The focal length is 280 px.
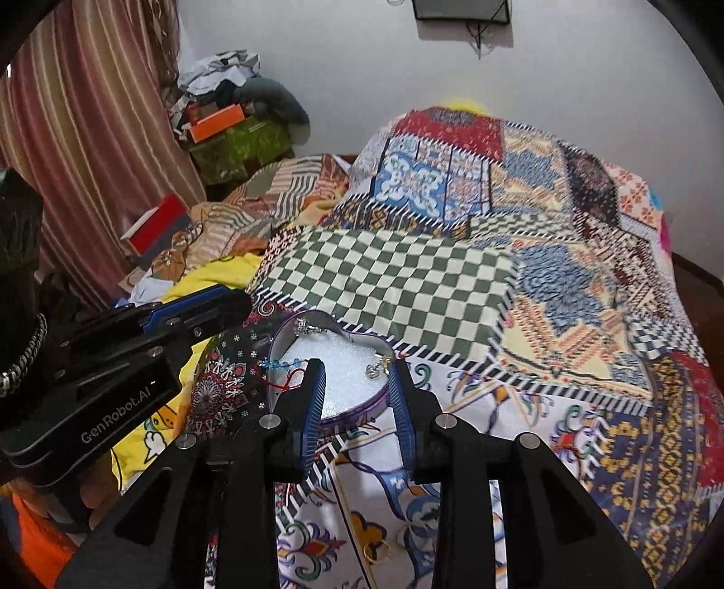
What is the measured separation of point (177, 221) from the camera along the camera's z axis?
91.7 cm

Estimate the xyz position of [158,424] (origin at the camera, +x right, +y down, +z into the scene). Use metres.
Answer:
(-0.279, 0.179, 0.300)

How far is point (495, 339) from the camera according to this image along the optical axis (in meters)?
0.190

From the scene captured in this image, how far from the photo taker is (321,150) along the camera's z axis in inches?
59.64

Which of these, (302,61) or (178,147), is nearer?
(302,61)

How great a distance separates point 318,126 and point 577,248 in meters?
1.531

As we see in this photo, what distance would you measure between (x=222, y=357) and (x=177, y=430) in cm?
16.6

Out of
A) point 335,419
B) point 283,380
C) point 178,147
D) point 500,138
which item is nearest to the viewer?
point 335,419

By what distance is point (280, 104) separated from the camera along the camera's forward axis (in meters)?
1.183

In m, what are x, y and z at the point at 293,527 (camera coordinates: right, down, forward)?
(-0.040, 0.155, 0.141)

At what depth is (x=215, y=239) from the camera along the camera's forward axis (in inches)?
26.92

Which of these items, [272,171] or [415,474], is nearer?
[415,474]

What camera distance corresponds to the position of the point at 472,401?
179 mm

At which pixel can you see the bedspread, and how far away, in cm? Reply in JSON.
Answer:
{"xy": [521, 317], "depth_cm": 19.8}

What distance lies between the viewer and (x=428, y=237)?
28.0cm

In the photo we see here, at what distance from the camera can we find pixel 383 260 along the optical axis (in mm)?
282

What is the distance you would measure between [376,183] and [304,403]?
1.421 feet

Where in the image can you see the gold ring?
(378,552)

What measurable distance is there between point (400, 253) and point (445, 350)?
11.2cm
